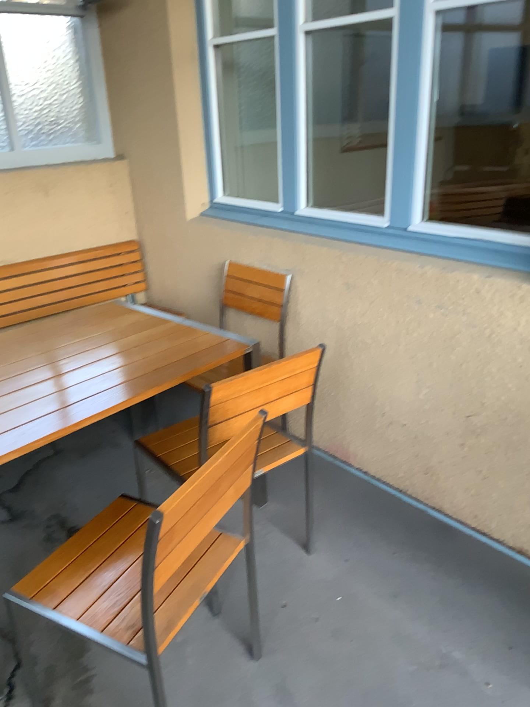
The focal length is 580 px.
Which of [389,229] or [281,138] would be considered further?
[281,138]

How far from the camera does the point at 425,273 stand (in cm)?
209

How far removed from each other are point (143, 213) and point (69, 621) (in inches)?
98.5

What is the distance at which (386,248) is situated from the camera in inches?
89.1

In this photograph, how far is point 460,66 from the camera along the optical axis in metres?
4.71

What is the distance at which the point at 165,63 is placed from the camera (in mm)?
2896

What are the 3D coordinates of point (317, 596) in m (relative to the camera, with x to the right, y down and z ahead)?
(0.18, 0.85, 1.98)

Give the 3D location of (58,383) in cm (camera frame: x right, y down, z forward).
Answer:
(-67, 12, 190)

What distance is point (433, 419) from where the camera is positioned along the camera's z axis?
224cm

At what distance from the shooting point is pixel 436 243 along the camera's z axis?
2.14 meters

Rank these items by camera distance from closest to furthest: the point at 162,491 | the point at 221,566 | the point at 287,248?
the point at 221,566 < the point at 162,491 < the point at 287,248

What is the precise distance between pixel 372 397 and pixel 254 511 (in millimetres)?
686

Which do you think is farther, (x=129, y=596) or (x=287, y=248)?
(x=287, y=248)

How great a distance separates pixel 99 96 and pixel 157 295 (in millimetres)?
1169

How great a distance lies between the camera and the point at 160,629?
4.45 ft

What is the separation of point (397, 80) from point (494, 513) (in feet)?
5.33

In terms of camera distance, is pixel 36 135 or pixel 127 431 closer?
pixel 127 431

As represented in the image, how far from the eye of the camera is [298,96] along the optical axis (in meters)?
2.58

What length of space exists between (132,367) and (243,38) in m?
2.03

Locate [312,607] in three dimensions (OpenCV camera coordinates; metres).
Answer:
(0.16, 0.87, 1.94)

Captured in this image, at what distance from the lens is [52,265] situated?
319 cm

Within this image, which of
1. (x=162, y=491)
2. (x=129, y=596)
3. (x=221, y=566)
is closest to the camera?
(x=129, y=596)

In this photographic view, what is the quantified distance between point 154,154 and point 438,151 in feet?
8.81
